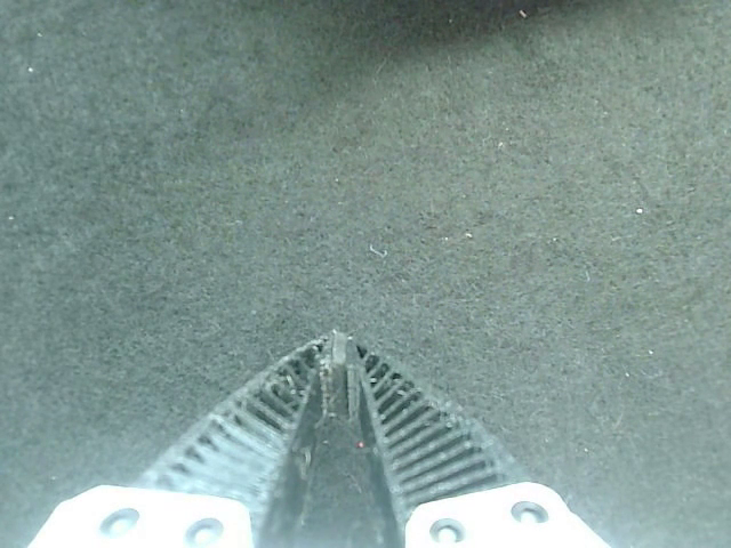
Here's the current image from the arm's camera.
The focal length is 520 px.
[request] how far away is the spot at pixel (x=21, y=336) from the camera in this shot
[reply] 156 mm
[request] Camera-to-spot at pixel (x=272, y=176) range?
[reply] 155 mm
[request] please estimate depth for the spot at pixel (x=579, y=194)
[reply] 149 mm
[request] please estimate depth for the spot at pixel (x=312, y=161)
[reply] 155 mm
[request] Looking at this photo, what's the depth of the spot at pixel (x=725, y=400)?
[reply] 142 mm
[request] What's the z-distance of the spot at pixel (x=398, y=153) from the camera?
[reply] 153 mm
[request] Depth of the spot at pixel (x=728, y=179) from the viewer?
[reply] 145 mm
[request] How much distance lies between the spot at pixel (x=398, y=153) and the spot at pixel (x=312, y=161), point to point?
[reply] 26 mm
